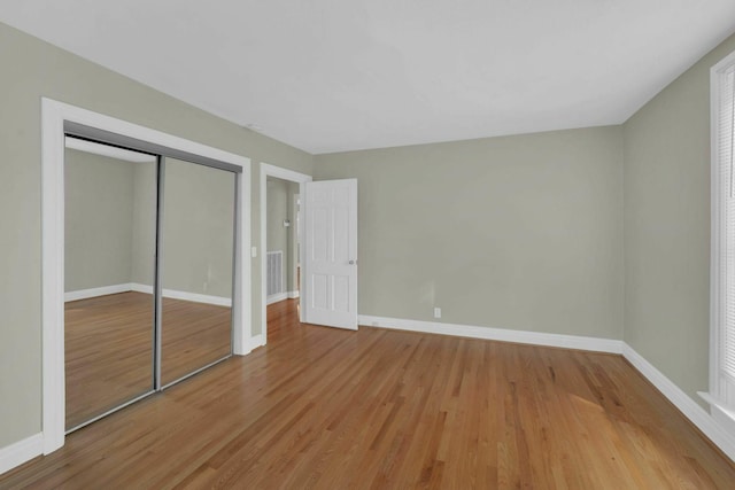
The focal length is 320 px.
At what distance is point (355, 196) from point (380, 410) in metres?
2.81

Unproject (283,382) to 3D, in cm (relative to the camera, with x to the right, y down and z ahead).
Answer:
(-78, 127, 296)

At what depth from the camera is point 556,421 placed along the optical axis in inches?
92.8

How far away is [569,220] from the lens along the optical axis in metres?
3.78

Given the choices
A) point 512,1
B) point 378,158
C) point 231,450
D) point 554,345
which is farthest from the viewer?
point 378,158

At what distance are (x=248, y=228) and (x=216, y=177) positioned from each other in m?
0.65

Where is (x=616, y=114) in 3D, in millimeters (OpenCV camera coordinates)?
(2561, -1348, 3299)

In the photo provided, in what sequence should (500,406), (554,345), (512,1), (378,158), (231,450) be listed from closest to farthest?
(512,1) < (231,450) < (500,406) < (554,345) < (378,158)

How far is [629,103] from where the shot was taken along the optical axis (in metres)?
3.03

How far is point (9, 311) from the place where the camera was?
6.10 ft

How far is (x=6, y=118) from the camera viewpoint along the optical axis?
183 centimetres

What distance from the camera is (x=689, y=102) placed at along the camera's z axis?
2.39m

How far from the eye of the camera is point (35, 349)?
1.96 metres

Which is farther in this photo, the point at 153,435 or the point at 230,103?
the point at 230,103

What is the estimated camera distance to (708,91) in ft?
7.14

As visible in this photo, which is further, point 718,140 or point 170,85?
point 170,85

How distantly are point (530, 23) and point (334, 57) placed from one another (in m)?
1.22

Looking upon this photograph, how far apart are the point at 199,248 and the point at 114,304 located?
0.84 meters

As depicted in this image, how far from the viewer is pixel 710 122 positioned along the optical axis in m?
2.16

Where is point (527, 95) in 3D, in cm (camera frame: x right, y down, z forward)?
(143, -133, 285)

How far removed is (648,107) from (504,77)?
163 cm

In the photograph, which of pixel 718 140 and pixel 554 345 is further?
pixel 554 345

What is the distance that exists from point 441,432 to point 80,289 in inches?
110
